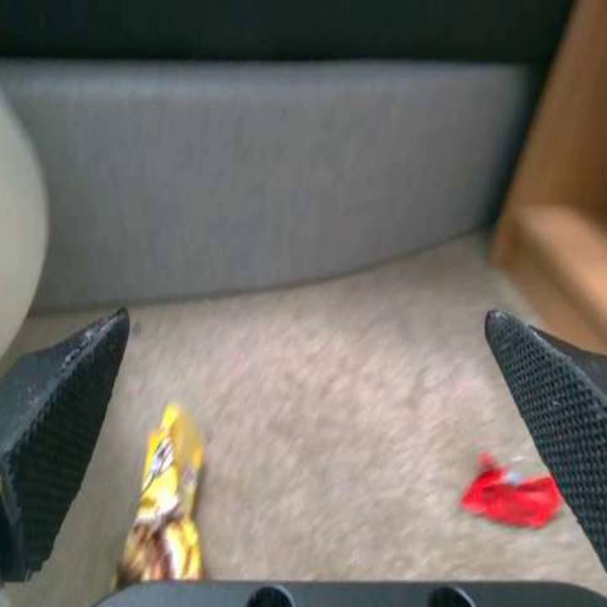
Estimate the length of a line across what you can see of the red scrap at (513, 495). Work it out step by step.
Actual size ≈ 4.6 cm
Edge pixels: (504, 524), (520, 476)
Size in the image = √((520 - 504)² + (524 - 476)²) = 51 px
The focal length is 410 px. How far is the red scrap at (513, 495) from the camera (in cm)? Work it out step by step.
Distance = focal length · actual size / size in the image = 410 · 4.6 / 51 = 37.0 cm
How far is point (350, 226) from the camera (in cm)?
46.5
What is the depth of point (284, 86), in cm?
37.3
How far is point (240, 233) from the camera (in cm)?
41.9
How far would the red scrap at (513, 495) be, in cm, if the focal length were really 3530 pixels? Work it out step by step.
Distance = focal length · actual size / size in the image = 3530 · 4.6 / 51 = 318.4 cm
